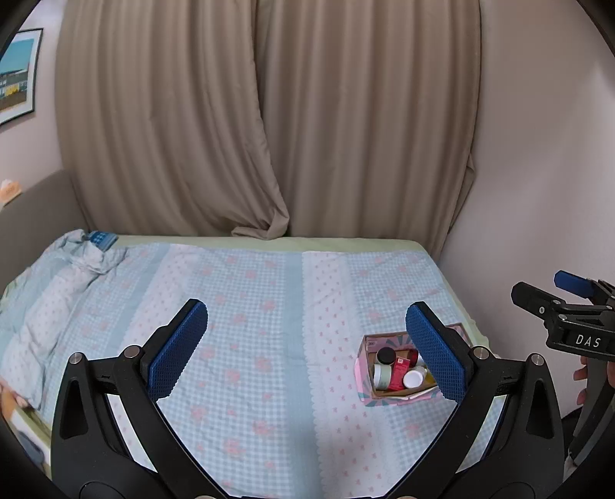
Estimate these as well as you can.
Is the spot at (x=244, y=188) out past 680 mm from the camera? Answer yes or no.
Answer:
Yes.
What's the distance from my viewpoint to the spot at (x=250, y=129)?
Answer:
About 788 mm.
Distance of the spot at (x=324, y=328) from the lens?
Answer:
About 650 mm.
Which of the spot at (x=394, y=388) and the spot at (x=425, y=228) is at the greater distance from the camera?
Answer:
The spot at (x=425, y=228).
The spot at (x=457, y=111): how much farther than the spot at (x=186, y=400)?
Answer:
About 342 mm.
